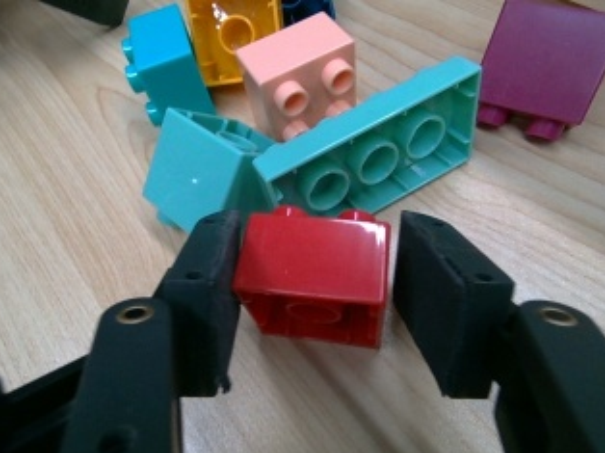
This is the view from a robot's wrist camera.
1. Which side should I shove the maroon brick at (x=557, y=58) from, right or left, so it slides out of the frame across the closer side edge?
A) left
B) right
A
2. Put a dot at the midpoint of the maroon brick at (x=557, y=58) and the long teal brick at (x=378, y=145): is the long teal brick at (x=378, y=145) to the dot's right or left?
A) left
B) right
A
